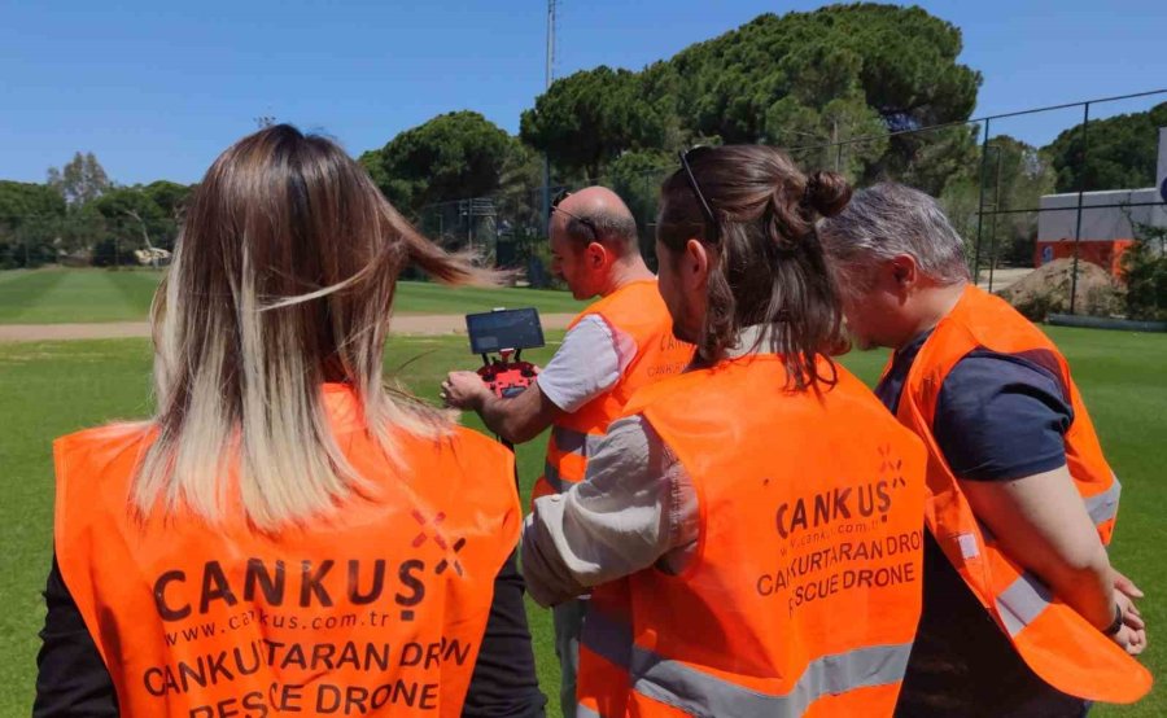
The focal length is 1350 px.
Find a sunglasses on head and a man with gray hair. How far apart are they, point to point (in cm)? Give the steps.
Sunglasses on head: at (698, 192), depth ≈ 167.6 cm
Man with gray hair: at (991, 476), depth ≈ 178.8 cm
Gap in the image plane ≈ 53.7 cm
Depth gap = 178.8 - 167.6 = 11.2 cm
Distance = √(gap in the image plane² + depth gap²) = √(53.7² + 11.2²) = 54.9 cm
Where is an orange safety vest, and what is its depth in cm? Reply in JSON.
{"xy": [292, 583], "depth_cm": 141.6}
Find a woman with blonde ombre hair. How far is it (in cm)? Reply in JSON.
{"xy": [288, 482], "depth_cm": 142.6}
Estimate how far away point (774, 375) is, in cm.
163.5
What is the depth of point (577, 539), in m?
1.62
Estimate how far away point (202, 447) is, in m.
1.45
